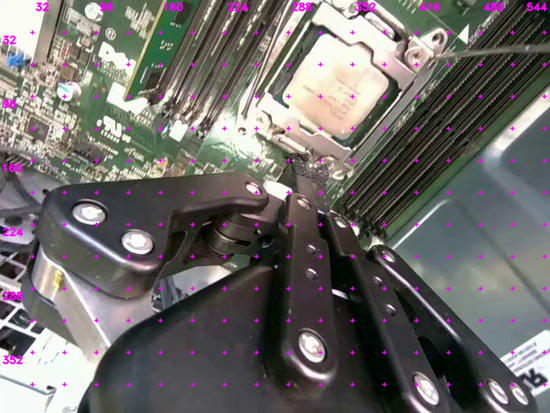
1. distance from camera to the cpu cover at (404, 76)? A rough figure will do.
168 millimeters
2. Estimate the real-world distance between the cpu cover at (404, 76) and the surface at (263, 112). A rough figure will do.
73 millimeters
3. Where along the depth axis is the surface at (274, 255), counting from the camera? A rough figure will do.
103 millimeters
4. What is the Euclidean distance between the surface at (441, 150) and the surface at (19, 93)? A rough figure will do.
240 millimeters
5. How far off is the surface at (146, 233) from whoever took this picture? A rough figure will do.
73 millimeters
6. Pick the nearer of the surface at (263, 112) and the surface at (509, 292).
the surface at (509, 292)
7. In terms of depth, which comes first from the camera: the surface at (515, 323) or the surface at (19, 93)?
the surface at (515, 323)
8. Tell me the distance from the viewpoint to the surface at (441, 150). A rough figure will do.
192 millimeters
